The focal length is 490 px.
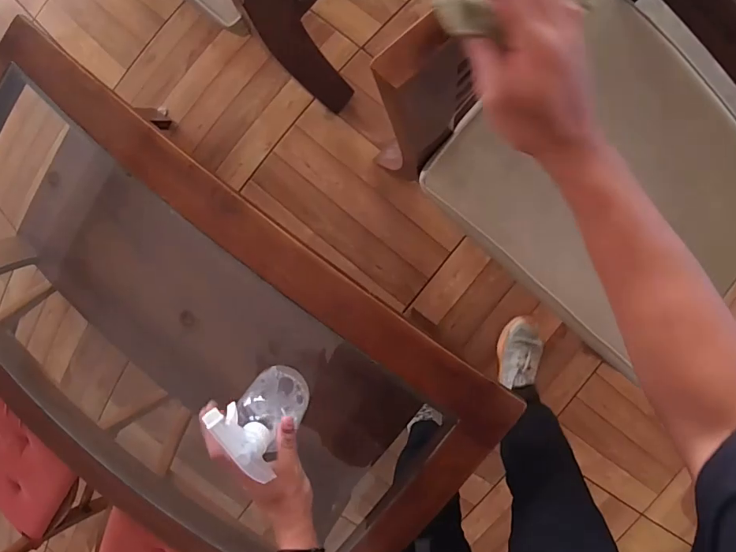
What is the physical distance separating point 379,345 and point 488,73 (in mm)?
391

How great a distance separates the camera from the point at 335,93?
1061 mm

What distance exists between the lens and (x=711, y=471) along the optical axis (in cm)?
23.2

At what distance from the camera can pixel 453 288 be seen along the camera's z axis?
1160 mm

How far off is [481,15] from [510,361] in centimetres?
93.3

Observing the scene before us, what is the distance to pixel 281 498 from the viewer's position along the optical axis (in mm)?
463

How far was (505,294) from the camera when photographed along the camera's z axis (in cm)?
112.6

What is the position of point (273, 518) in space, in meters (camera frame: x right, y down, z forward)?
(-0.108, 0.250, 0.460)

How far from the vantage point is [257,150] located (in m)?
1.135

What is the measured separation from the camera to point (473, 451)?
24.27 inches

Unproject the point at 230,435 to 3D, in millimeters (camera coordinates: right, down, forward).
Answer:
(-134, 147, 431)

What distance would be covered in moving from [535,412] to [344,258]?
556mm

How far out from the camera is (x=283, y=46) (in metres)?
0.760

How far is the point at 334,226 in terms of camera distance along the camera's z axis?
113.4 centimetres

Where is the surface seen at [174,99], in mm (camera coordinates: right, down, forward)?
(-507, -438, 1120)
